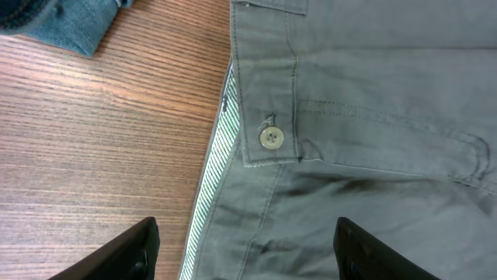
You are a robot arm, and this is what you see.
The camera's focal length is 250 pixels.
1. If air were blown at the grey cloth located at (x=365, y=74) from the photo's middle outward, which way would the grey cloth located at (x=365, y=74) be pushed, left or right?
Right
2. Scanning sideways across the image, starting from which edge, left or right, would the grey cloth located at (x=365, y=74) turn up sooner?
Right
